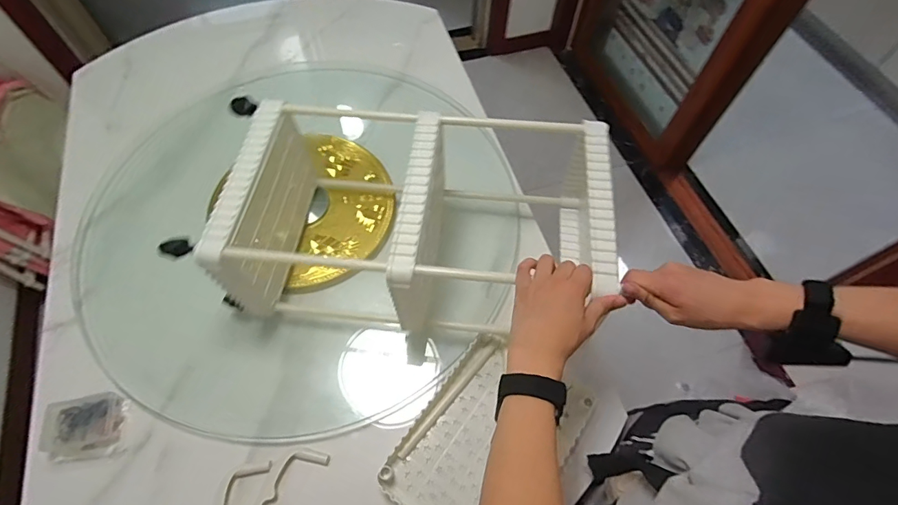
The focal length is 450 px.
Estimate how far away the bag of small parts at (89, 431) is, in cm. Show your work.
Edges: (43, 423), (126, 422)
Physical size: about 11.8 cm
Apparent size = sqrt((126 - 43)^2 + (423 - 422)^2) = 83 px
Depth = focal length * physical size / apparent size = 450 * 11.8 / 83 = 64.0 cm
